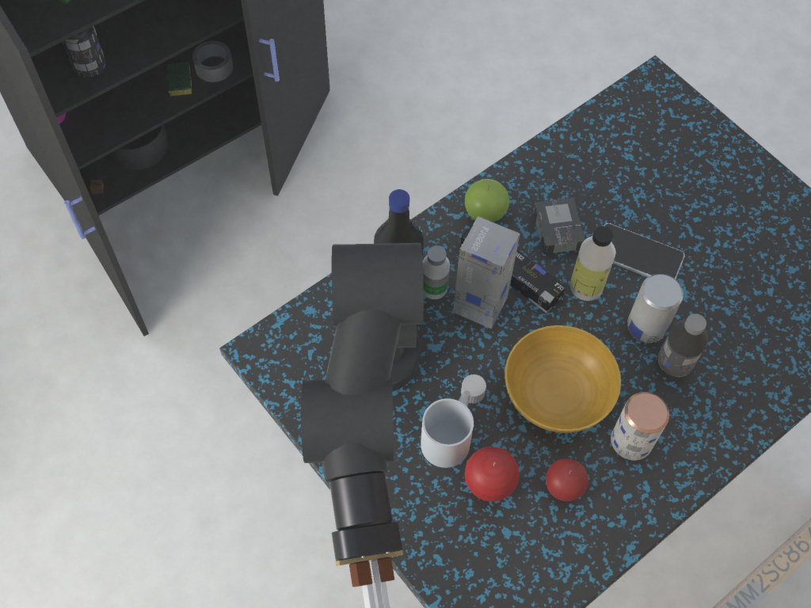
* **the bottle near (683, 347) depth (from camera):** 1.68 m
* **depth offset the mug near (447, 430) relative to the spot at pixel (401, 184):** -1.25 m
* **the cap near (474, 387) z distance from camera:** 1.73 m
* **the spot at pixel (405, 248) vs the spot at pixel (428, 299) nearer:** The spot at pixel (405, 248)
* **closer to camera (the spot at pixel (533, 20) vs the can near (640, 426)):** The can near (640, 426)
